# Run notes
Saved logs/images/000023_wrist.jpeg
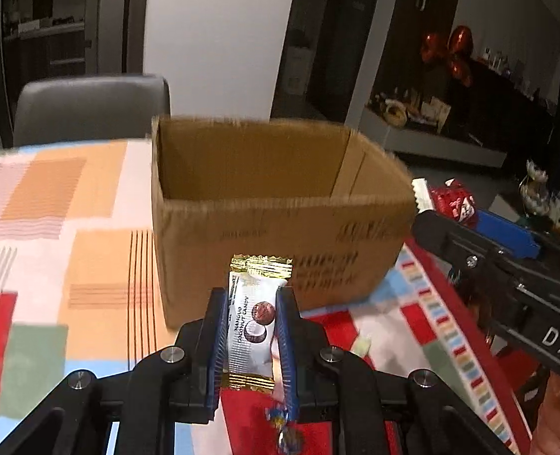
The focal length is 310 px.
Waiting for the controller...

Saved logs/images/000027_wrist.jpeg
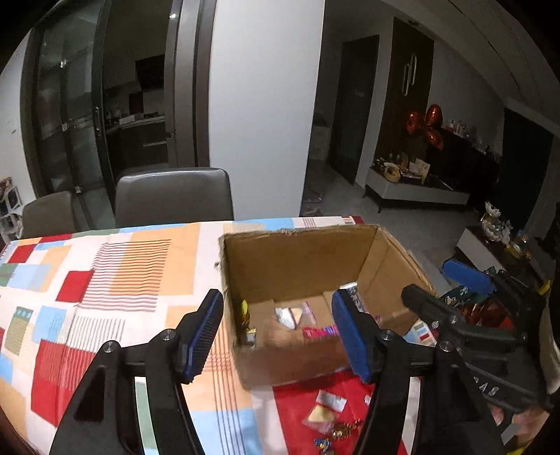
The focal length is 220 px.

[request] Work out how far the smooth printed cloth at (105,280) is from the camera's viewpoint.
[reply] 342 mm
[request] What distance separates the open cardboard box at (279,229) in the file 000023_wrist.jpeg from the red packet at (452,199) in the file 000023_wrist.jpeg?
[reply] 117 mm
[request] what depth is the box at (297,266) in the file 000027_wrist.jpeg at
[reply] 308 mm
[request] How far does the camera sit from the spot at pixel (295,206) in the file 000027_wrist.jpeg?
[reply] 1488 mm
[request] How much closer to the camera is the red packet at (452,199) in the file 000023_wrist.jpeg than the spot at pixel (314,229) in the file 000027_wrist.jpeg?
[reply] 131 mm
